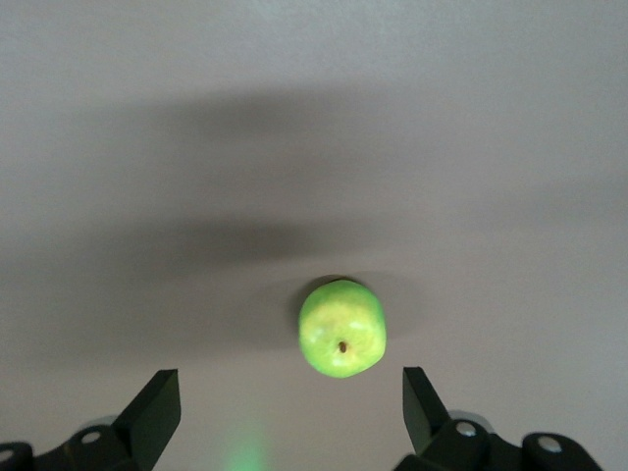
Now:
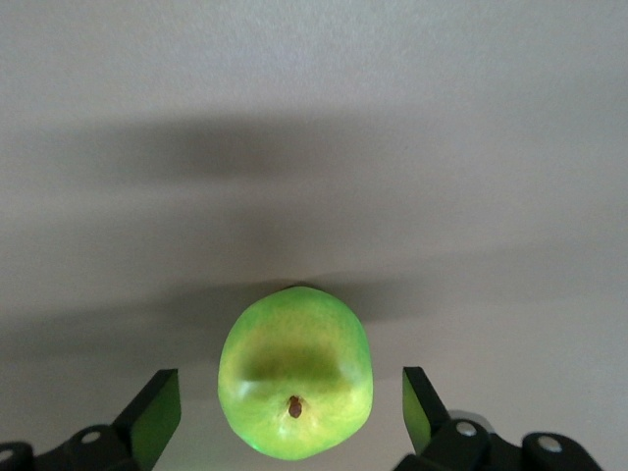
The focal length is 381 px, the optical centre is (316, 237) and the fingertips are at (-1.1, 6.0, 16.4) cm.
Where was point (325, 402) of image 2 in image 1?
[359, 344]
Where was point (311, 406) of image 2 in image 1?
[352, 346]
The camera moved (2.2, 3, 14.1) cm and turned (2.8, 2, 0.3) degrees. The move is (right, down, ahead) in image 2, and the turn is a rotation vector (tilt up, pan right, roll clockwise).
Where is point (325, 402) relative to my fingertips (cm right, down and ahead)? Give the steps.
Match in image 1: (359, 344)
Lens distortion: small
Without the rotation = (359, 344) rotated by (-2.8, -2, -0.3) degrees = (347, 364)
Parallax in y = 364 - 402 = -38 px
Pixels from centre = 364 - 237 = 127 px
Depth = (focal length · move down - pixels from centre · move ahead) / parallax = (381 · 3 - 127 · 14.1) / (-38) = (1143 - 1790.7) / (-38) = -647.7 / (-38) = 17.0 cm
Right of the camera = (x - centre x) · depth / focal length = (325 - 316) · 17.0 / 381 = 0.4 cm
Down from the camera = (y - centre y) · depth / focal length = (402 - 237) · 17.0 / 381 = 7.4 cm
Offset = (right, down, depth) - fingertips = (0.4, 7.4, 17.0) - (-1.1, 6.0, 16.4) = (1.5, 1.4, 0.6) cm
Between the fingers? maybe
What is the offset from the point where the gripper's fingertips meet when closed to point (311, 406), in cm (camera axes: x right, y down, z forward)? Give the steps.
Match in image 1: (352, 346)
Lens distortion: small
Without the rotation = (352, 346) rotated by (-2.8, -2, -0.3) degrees = (340, 366)
Parallax in y = 366 - 406 = -40 px
Pixels from centre = 366 - 237 = 129 px
Depth = (focal length · move down - pixels from centre · move ahead) / parallax = (381 · 3 - 129 · 14.1) / (-40) = (1143 - 1818.9) / (-40) = -675.9 / (-40) = 16.9 cm
Right of the camera = (x - centre x) · depth / focal length = (311 - 316) · 16.9 / 381 = -0.2 cm
Down from the camera = (y - centre y) · depth / focal length = (406 - 237) · 16.9 / 381 = 7.5 cm
Offset = (right, down, depth) - fingertips = (-0.2, 7.5, 16.9) - (-1.1, 6.0, 16.4) = (0.9, 1.5, 0.5) cm
Between the fingers? maybe
